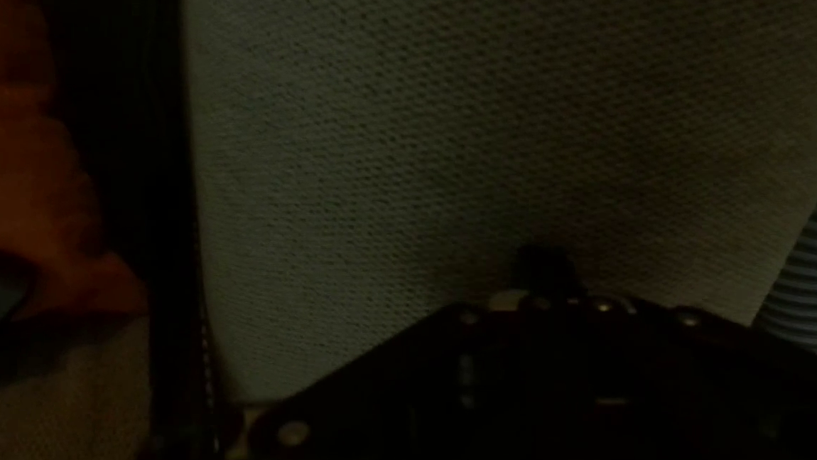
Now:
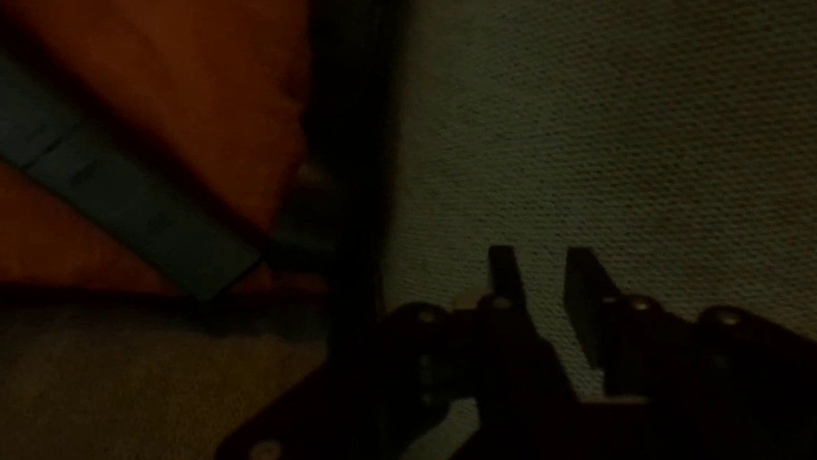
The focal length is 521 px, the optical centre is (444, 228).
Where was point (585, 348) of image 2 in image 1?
on the gripper
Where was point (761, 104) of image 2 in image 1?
[540, 77]
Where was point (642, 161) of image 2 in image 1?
[422, 153]
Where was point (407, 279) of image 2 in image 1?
[220, 287]
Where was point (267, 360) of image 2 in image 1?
[77, 398]
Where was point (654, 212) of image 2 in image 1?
[445, 211]
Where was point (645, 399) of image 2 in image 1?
on the gripper
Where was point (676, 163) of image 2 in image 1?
[459, 153]
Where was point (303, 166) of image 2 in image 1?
[64, 169]
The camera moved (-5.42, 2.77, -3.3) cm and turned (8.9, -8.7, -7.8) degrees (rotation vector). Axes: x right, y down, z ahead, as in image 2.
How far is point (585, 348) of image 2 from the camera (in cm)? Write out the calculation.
Same point in image 1: it moves with the camera, so can't triangulate
Depth: about 14.7 cm
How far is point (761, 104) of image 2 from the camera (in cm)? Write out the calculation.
Same point in image 1: (540, 77)
Lens distortion: small
With the camera's turn undone = (540, 77) rotated by (-8.9, 8.7, 7.8) degrees = (635, 177)
Parallax in x = 635 - 761 = -126 px
Pixels from centre = 635 - 444 = 191 px
Depth = (focal length * move right - pixels from centre * move ahead) / parallax = (521 * (-5.42) - 191 * (-3.3)) / (-126) = (-2823.82 - (-630.3)) / (-126) = -2193.52 / (-126) = 17.4 cm
